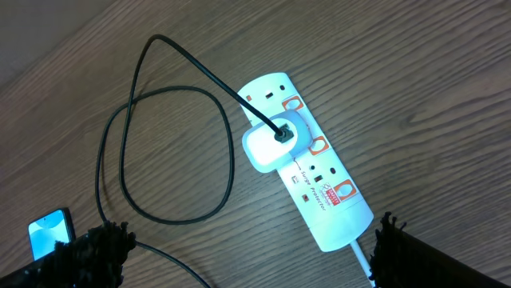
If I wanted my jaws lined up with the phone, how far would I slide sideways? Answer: 30.5 centimeters left
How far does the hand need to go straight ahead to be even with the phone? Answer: 22.2 centimeters
